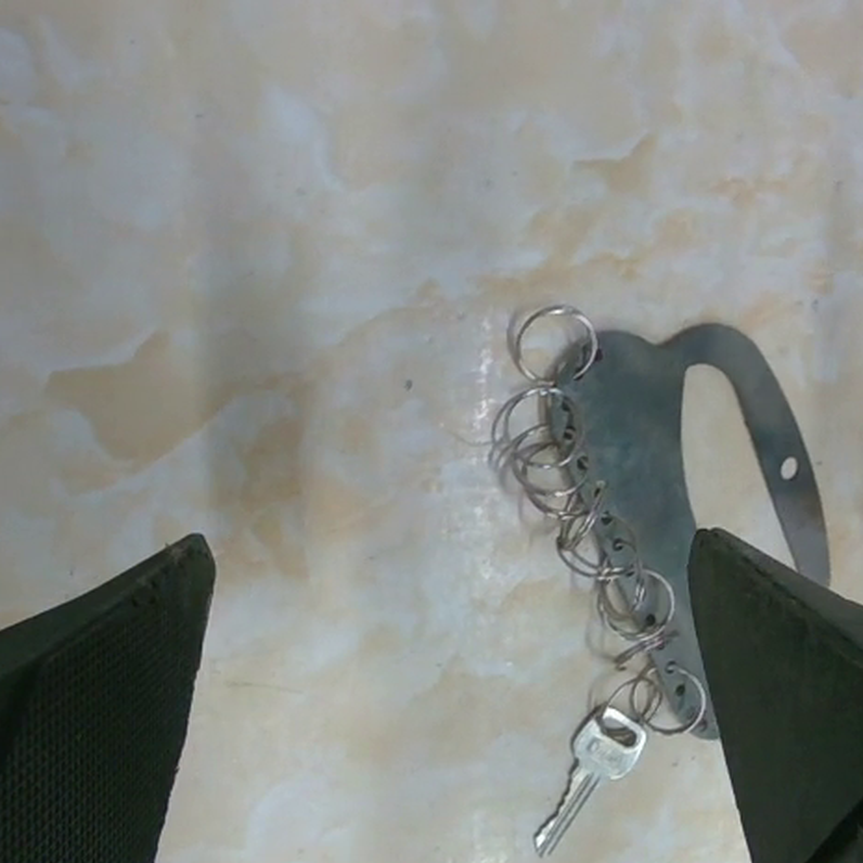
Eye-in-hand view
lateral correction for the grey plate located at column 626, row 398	right
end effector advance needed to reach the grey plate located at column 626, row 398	9cm
